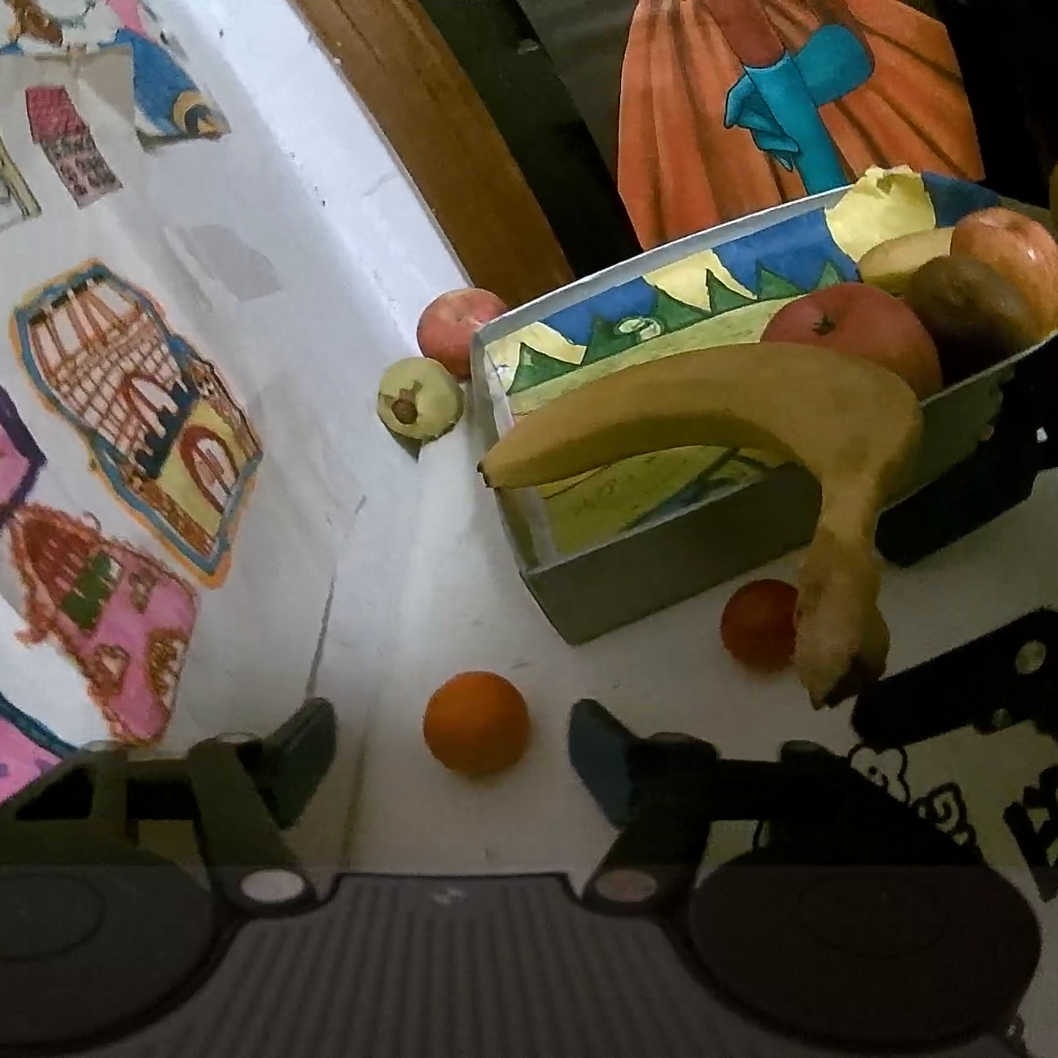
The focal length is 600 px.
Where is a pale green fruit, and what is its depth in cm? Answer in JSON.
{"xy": [419, 398], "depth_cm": 34.2}
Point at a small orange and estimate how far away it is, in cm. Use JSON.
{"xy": [478, 721], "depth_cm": 16.7}
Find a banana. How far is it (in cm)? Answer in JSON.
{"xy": [835, 413], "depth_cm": 11.1}
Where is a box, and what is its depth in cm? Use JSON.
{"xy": [631, 538], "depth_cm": 16.8}
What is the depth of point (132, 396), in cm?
15.9
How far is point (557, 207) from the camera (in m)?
0.583
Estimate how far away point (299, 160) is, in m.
0.376
